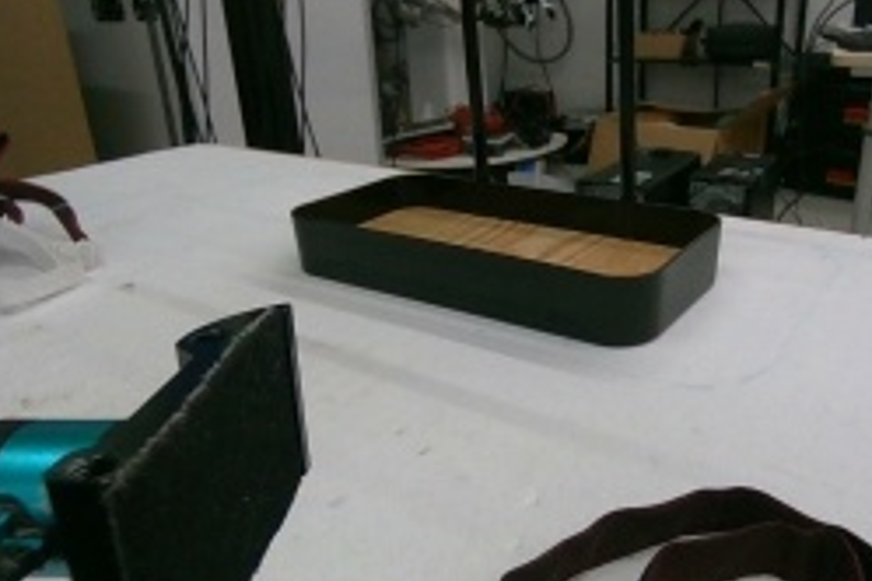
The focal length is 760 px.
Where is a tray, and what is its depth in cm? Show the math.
Position in the image: (628, 253)
Opposite edges: (297, 231), (710, 285)
Size in pixels = sqrt((710 - 297)^2 + (285 - 231)^2) = 417 px
True size ≈ 19.7 cm
Distance from the camera = focal length * true size / size in pixels = 760 * 19.7 / 417 = 35.9 cm
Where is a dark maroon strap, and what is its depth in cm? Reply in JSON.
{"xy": [758, 537], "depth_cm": 18.1}
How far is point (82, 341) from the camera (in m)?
0.32
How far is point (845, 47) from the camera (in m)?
1.36
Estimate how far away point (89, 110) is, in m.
2.28
